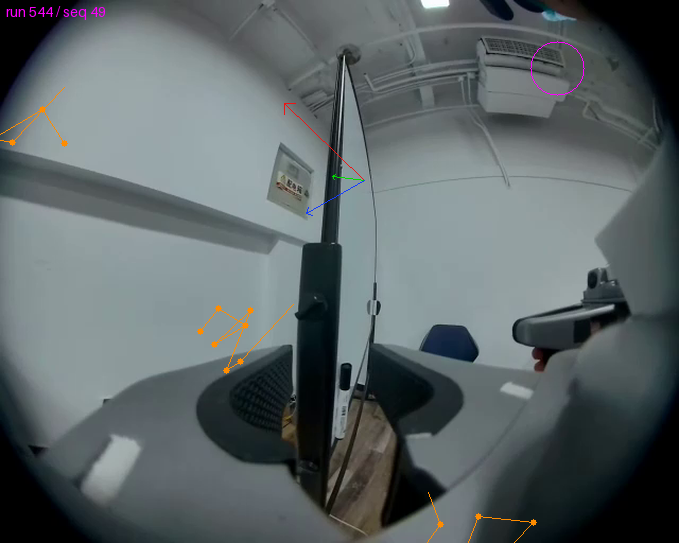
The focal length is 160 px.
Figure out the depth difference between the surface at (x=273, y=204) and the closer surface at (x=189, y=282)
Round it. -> Just about 36 cm.
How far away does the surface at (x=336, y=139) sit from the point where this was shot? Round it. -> That's 17 cm.
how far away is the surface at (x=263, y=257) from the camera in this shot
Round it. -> Estimated at 115 cm.
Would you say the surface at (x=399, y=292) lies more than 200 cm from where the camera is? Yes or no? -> no
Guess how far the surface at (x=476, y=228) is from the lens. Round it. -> Somewhere near 112 cm.
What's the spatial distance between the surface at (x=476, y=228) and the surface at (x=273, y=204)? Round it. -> Best guess: 168 cm.
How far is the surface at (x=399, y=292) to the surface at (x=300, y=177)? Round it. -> Roughly 140 cm in a straight line.
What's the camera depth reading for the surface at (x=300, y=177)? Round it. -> About 134 cm from the camera.
